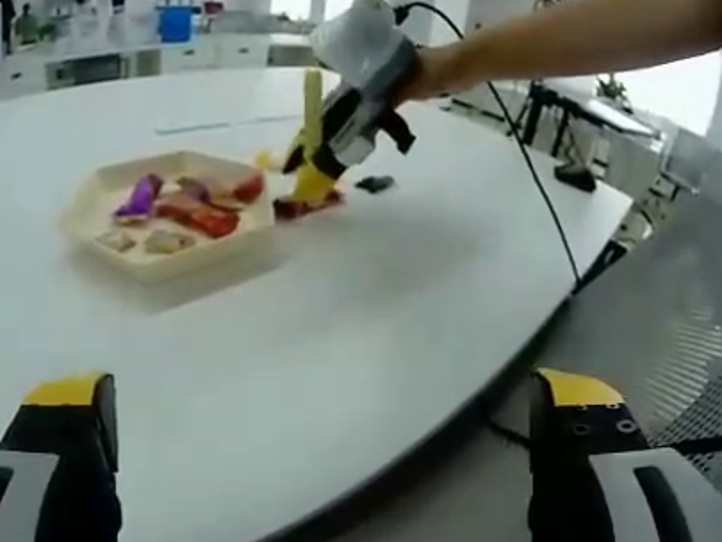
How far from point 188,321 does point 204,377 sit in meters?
0.050

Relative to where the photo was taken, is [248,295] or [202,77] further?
[202,77]

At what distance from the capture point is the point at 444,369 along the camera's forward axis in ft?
0.821

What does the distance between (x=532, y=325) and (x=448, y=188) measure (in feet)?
0.854

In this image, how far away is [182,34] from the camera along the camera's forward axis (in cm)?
191.5

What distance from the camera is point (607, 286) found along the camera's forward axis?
0.328 m

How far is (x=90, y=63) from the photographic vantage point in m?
2.086

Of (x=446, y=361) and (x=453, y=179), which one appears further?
(x=453, y=179)

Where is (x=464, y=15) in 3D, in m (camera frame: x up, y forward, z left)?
(2.956, 3.601, -1.333)

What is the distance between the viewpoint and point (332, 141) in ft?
1.045

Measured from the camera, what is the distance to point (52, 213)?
298 mm

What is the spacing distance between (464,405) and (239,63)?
2624 mm

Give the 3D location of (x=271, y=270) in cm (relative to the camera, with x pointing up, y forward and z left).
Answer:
(0.0, 30.5, 7.3)

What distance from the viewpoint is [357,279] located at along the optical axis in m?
0.315

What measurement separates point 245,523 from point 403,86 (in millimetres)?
339

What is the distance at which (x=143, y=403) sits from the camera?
18.3 centimetres

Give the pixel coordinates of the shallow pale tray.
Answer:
(173, 250)

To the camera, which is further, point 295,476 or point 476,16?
point 476,16
